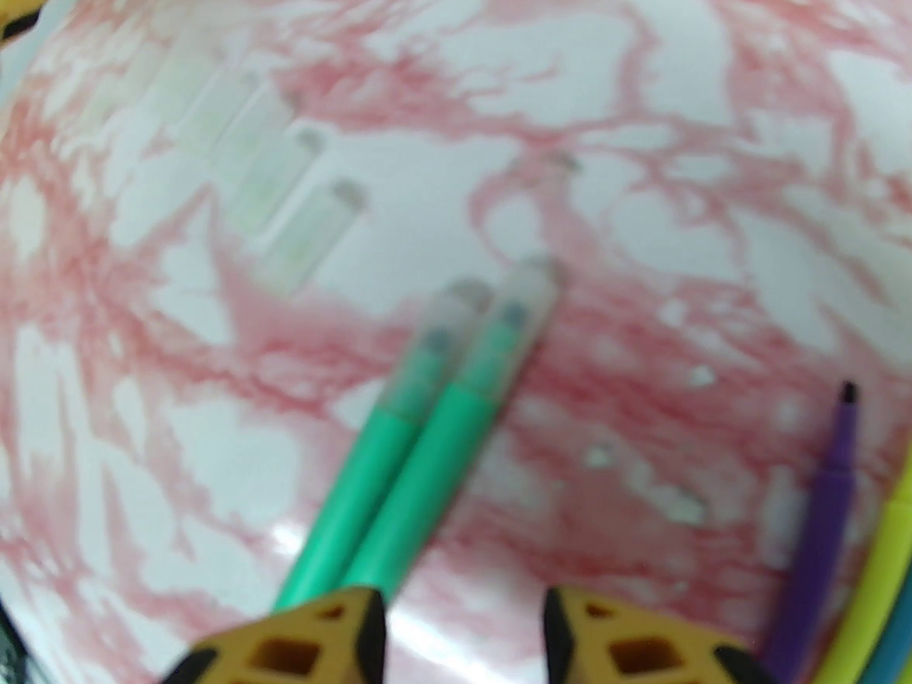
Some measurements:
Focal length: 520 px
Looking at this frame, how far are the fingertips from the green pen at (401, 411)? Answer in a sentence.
The green pen at (401, 411) lies roughly 61 mm from the fingertips.
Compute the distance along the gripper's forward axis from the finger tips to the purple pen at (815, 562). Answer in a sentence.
Only counting the approach direction, the purple pen at (815, 562) is forward of the fingertip plane by 14 mm.
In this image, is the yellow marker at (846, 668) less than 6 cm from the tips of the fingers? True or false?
false
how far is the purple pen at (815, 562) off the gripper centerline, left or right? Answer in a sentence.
The side-to-side move that centers the gripper on the purple pen at (815, 562) is 96 mm to the right.
